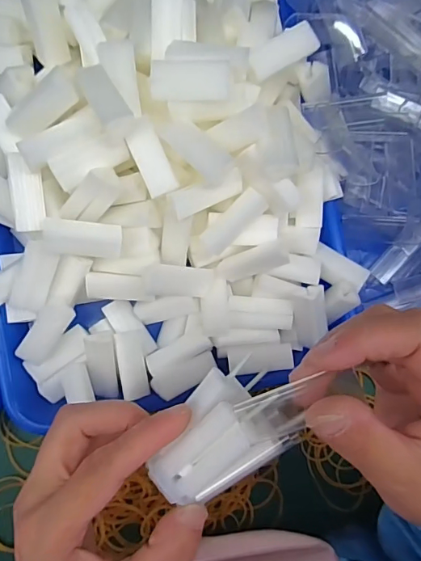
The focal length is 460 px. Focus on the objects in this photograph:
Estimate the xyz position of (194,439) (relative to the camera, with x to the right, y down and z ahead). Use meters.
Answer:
(-0.007, 0.072, 0.203)

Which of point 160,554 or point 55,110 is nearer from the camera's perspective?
point 160,554

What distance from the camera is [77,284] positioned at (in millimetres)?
299

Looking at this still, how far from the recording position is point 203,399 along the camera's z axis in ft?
0.682

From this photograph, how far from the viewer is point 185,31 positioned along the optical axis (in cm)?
28.6

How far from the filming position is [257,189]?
0.922ft

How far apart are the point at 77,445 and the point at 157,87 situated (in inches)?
7.77

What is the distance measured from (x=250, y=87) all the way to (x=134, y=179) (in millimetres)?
87

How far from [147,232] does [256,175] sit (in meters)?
0.075

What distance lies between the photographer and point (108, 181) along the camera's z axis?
0.894 ft

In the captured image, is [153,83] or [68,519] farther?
[153,83]

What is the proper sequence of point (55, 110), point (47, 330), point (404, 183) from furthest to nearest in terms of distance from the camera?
1. point (404, 183)
2. point (47, 330)
3. point (55, 110)

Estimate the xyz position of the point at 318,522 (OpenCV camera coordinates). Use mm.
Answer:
(80, 180, 329)

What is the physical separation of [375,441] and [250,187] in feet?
0.541

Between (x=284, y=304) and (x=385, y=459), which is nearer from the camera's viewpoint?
(x=385, y=459)

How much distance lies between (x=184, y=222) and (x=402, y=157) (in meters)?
0.168

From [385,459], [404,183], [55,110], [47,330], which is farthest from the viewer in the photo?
[404,183]

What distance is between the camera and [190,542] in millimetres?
197

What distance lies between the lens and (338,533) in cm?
32.4

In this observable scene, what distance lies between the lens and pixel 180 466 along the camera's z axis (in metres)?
0.205

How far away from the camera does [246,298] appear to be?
31.6 centimetres

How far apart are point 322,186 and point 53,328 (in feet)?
0.646

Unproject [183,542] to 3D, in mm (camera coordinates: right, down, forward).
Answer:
(-12, 115, 196)
